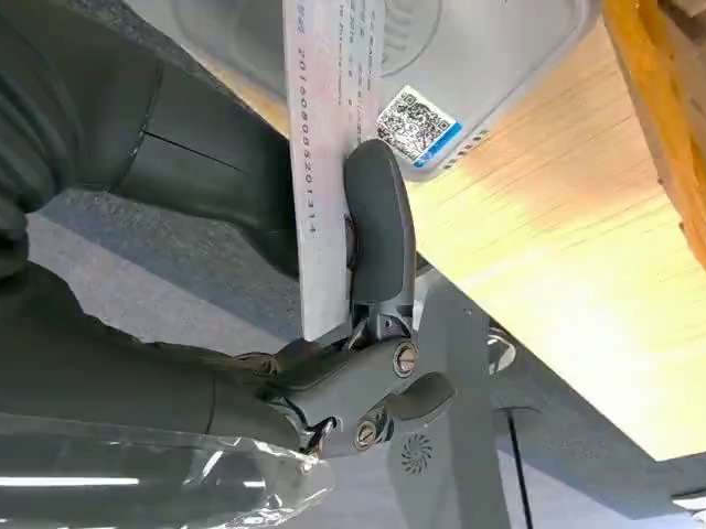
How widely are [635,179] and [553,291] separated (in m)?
0.081

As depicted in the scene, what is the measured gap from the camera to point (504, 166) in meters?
0.197

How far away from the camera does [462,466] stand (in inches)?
40.29

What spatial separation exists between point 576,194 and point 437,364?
3.416 ft

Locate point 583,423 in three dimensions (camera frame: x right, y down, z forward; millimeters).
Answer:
(1043, 724, 2135)

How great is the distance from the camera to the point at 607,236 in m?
0.229

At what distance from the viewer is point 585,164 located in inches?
7.74

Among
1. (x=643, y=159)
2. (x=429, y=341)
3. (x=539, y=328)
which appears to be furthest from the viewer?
(x=429, y=341)

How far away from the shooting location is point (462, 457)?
1.037 m

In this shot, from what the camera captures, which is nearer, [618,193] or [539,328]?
[618,193]

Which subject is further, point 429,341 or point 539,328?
point 429,341

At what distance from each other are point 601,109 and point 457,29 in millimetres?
76

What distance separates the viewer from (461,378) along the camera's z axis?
1.190 m

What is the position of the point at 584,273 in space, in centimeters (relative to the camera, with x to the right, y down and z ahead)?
(12.2, 0.5, 25.0)

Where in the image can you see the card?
(329, 165)

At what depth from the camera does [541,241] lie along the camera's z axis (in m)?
0.232

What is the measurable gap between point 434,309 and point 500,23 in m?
1.231

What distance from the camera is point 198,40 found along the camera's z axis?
148 mm
